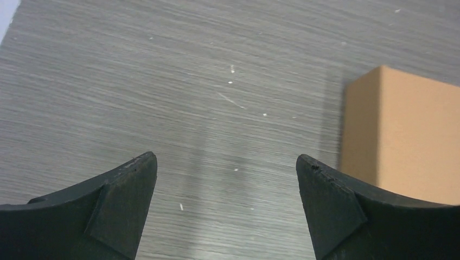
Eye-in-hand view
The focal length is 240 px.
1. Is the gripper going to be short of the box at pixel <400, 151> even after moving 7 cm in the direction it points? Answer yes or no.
No.
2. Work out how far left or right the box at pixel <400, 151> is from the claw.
6.6 in right.
